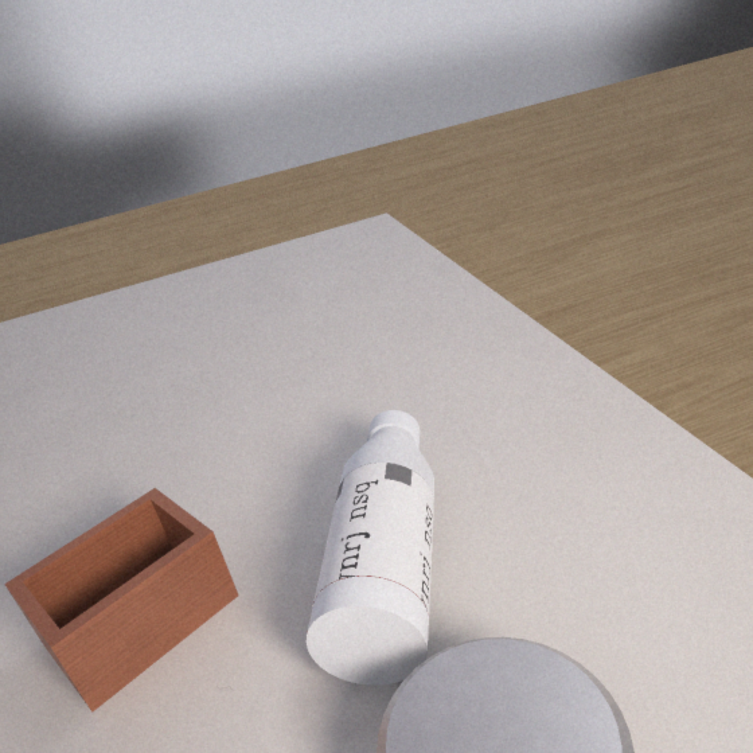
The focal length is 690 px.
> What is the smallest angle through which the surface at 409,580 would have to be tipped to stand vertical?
39 deg
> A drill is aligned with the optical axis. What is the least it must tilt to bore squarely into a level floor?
60 deg
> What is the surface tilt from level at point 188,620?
90 deg
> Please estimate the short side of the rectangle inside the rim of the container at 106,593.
1.8 inches
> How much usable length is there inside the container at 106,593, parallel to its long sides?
2.7 inches
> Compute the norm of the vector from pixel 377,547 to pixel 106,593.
6.2 inches
